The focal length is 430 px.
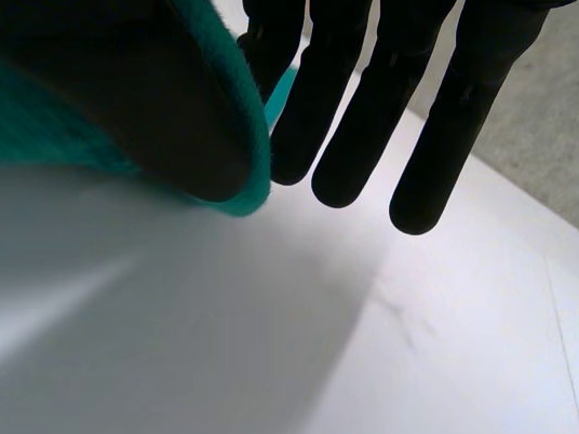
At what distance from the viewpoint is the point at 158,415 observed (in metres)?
0.120

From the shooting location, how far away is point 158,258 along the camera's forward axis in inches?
6.15

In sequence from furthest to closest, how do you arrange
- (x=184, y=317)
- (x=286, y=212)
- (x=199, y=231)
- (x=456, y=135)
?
1. (x=286, y=212)
2. (x=199, y=231)
3. (x=184, y=317)
4. (x=456, y=135)

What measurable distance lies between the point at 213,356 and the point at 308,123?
0.082 metres

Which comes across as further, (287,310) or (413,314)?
(413,314)

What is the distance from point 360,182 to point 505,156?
0.444 m

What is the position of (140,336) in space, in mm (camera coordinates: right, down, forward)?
(-47, 38, 134)

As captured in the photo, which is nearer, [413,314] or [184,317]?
[184,317]

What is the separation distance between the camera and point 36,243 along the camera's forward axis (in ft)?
0.449

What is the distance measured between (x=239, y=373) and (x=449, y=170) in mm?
92

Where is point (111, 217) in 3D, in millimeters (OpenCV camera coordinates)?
(-66, 0, 158)

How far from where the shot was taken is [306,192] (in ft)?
0.770

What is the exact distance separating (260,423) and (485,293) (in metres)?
0.176

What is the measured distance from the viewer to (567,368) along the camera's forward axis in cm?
23.9

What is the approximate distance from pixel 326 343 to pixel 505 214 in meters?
0.292

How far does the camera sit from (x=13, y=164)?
148mm

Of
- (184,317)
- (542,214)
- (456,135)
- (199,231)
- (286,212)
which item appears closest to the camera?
(456,135)

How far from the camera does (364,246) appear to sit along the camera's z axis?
8.90 inches

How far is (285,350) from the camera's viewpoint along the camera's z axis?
156 mm

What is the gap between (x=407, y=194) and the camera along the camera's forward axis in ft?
0.403

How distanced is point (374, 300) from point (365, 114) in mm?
100

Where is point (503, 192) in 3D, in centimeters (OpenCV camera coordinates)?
(22.5, -2.5, 44.8)

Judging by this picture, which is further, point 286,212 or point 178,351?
point 286,212
